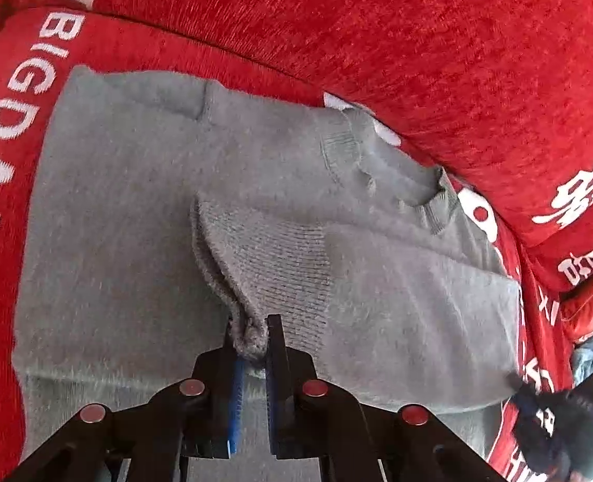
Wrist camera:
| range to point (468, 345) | 25.3 centimetres |
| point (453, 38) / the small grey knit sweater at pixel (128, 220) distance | 21.9 centimetres |
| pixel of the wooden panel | Not in view |
